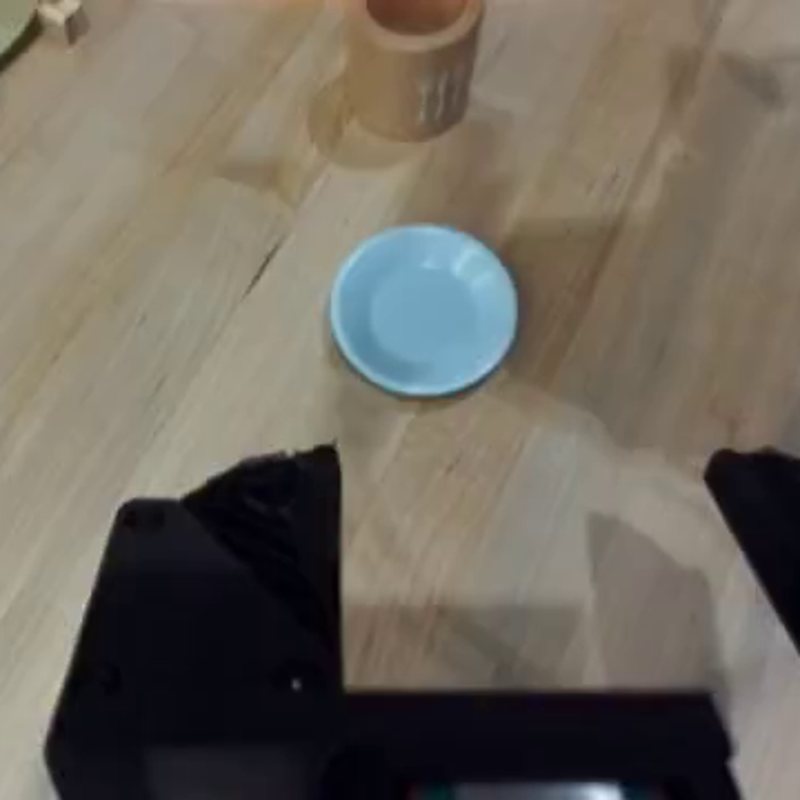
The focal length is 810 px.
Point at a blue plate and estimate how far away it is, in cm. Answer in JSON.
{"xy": [423, 310], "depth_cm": 34.9}
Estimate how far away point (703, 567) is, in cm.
31.3
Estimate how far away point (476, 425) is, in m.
0.334
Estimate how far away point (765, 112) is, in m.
0.387
